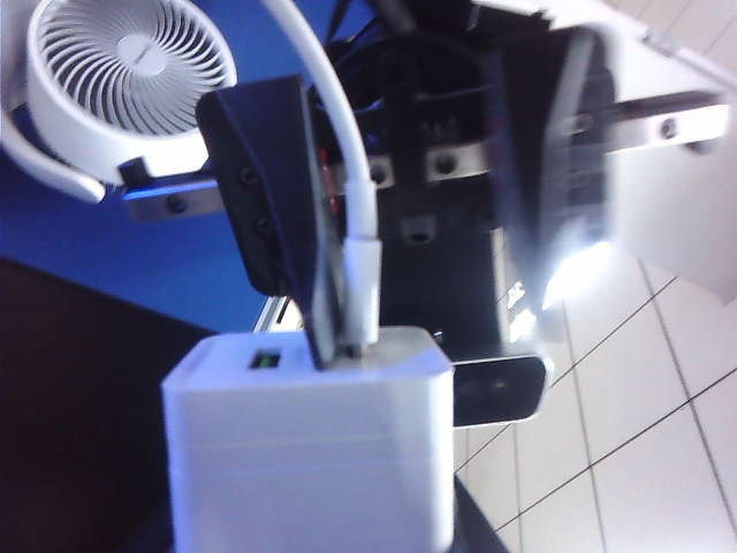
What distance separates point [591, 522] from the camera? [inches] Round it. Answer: That's 95 in.
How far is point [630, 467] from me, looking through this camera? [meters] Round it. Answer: It's 2.36 m away.
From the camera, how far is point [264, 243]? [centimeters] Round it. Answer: It's 12 cm away.
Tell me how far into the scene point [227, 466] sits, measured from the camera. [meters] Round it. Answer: Maybe 0.07 m.
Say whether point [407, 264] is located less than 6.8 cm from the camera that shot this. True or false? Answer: False.
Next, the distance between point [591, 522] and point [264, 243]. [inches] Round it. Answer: Close to 108 in.
